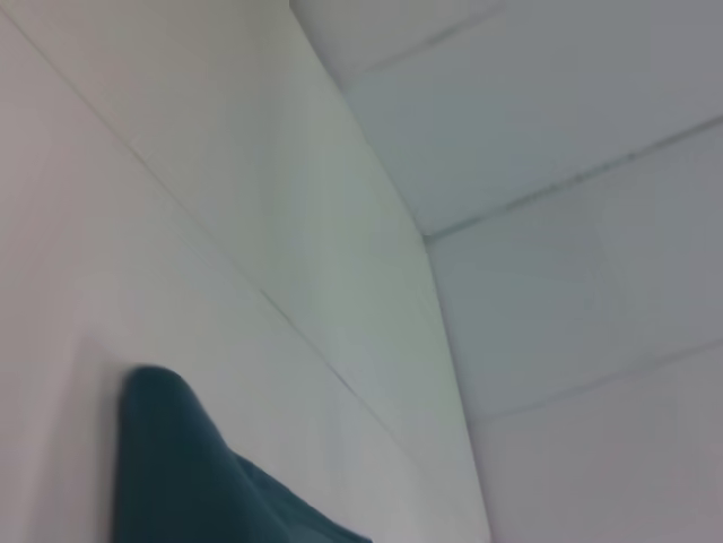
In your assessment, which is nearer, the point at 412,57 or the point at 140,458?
the point at 140,458

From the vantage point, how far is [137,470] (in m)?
0.298

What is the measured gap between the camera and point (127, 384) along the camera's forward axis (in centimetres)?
32.5

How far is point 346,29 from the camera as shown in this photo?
0.992 meters

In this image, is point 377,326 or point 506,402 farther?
point 506,402

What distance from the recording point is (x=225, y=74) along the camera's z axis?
613mm

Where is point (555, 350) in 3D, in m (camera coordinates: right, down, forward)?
(0.322, 0.119, 1.111)

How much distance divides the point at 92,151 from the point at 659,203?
3.363 feet

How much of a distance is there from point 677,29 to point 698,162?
0.231 m

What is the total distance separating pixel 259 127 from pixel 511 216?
732mm

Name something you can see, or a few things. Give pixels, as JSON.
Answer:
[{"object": "shirt", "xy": [170, 474]}]

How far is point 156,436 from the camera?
1.005 ft

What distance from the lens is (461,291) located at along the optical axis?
4.090ft

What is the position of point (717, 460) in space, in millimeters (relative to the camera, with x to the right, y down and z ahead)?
(482, 245, 922)

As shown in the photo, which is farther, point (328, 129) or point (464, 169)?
point (464, 169)

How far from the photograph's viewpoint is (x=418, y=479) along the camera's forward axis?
72.5 cm

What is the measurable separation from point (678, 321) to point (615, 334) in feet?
0.299

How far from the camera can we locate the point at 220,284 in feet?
1.494
